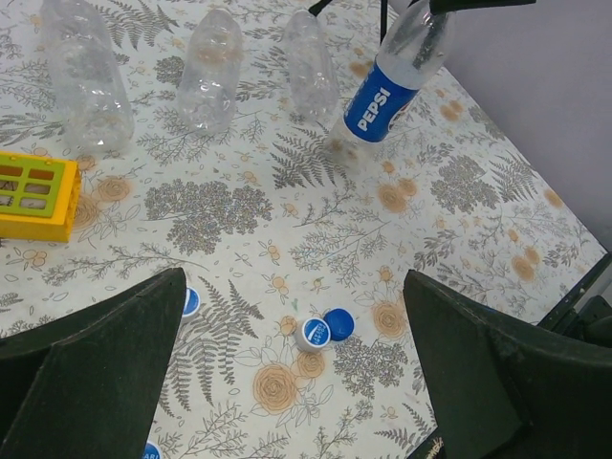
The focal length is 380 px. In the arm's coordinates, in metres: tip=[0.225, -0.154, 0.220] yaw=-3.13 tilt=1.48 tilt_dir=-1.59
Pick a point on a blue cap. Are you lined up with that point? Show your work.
Blue cap: pixel (340, 322)
Spot straight below the gripper: (204, 384)
Error right in the image ≈ 0.121 m
Error up in the image ≈ 0.065 m
Image right, in the arm's axes = (cos(yaw), sin(yaw)) = (cos(-3.13), sin(-3.13)) = (-1.000, -0.012)
Image up, in the arm's axes = (-sin(yaw), cos(yaw)) = (0.012, -1.000)
Move = error right × image right + error up × image up = 0.121 × (-1.000, -0.012) + 0.065 × (0.012, -1.000) = (-0.120, -0.066) m
Target = tip + move = (0.225, -0.154) + (-0.120, -0.066) = (0.105, -0.220) m
Length of the move = √((-0.120)² + (-0.066)²) = 0.137 m
Lined up (within 0.02 m)? 0.137 ≥ 0.02, so no
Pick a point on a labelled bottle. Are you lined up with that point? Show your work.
Labelled bottle: pixel (316, 93)
Spot straight below the gripper: (204, 384)
Error right in the image ≈ 0.094 m
Error up in the image ≈ 0.391 m
Image right, in the arm's axes = (cos(yaw), sin(yaw)) = (cos(-3.13), sin(-3.13)) = (-1.000, -0.012)
Image up, in the arm's axes = (-sin(yaw), cos(yaw)) = (0.012, -1.000)
Move = error right × image right + error up × image up = 0.094 × (-1.000, -0.012) + 0.391 × (0.012, -1.000) = (-0.089, -0.392) m
Target = tip + move = (0.225, -0.154) + (-0.089, -0.392) = (0.136, -0.546) m
Length of the move = √((-0.089)² + (-0.392)²) = 0.402 m
Lined up (within 0.02 m)? 0.402 ≥ 0.02, so no
